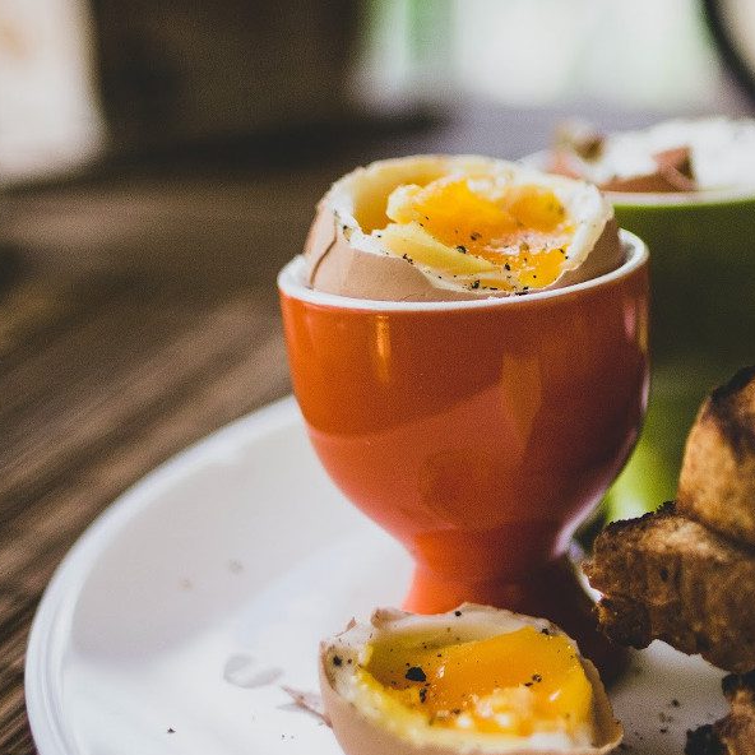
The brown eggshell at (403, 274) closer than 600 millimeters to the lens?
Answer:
Yes.
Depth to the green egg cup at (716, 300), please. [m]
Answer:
0.304 meters.
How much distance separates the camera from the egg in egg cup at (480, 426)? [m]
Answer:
0.262 meters.
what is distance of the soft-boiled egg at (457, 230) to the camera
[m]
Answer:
0.278 meters.
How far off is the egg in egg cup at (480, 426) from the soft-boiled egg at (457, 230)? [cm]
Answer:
3.3 centimeters.
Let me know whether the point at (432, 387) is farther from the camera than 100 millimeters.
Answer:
Yes.
